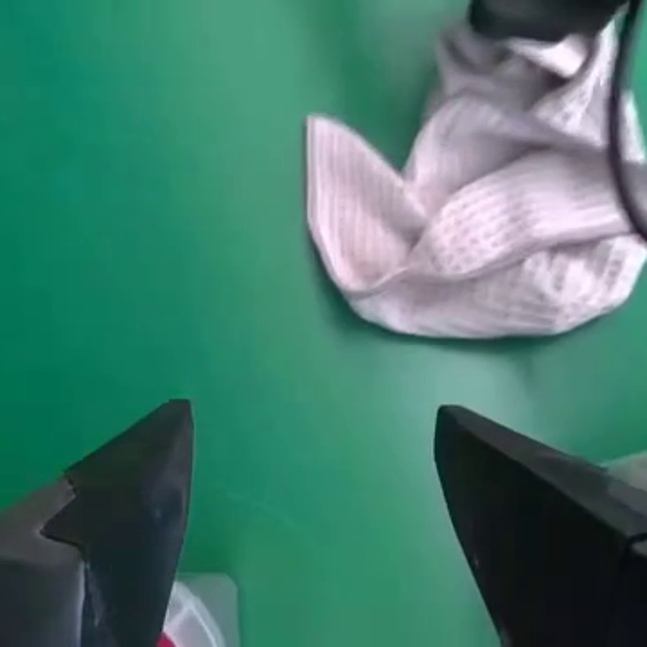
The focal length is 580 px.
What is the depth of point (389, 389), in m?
0.313
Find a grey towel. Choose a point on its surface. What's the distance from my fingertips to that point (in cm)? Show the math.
Where the fingertips would meet: at (316, 425), depth ~ 10.9 cm
Grey towel: at (491, 205), depth ~ 32.7 cm
Ahead = object depth - fingertip depth = 32.7 - 10.9 = 21.8 cm
Right of the fingertips ~ 12.0 cm
Down from the fingertips ~ -8.6 cm
Total distance = sqrt(ahead**2 + right**2 + down**2) = sqrt(21.8**2 + 12.0**2 + (-8.6)**2) = 26.3 cm
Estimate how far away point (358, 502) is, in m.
0.299
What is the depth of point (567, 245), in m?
0.313
